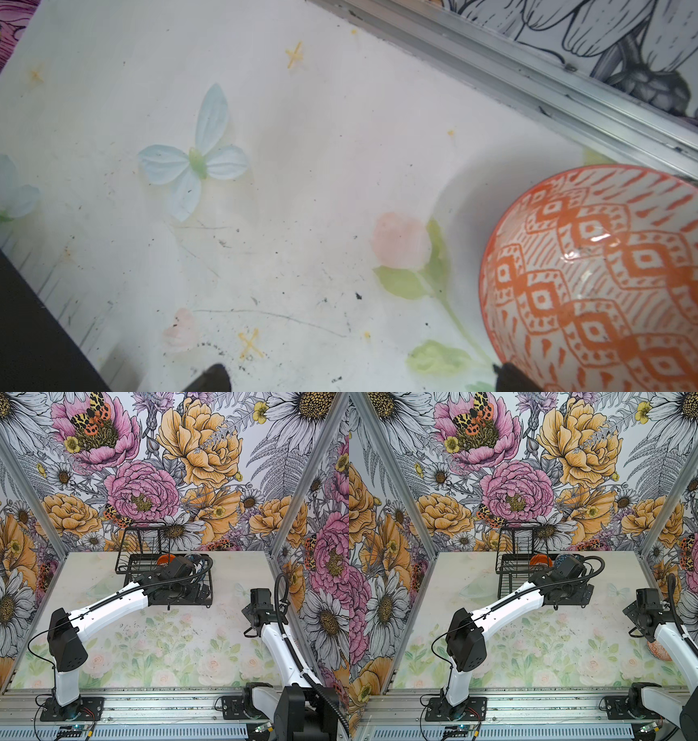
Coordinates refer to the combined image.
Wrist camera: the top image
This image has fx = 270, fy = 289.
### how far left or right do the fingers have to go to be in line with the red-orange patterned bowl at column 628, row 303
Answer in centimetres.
right by 16.1 cm

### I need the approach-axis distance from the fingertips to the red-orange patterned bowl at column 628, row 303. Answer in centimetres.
6.1 cm

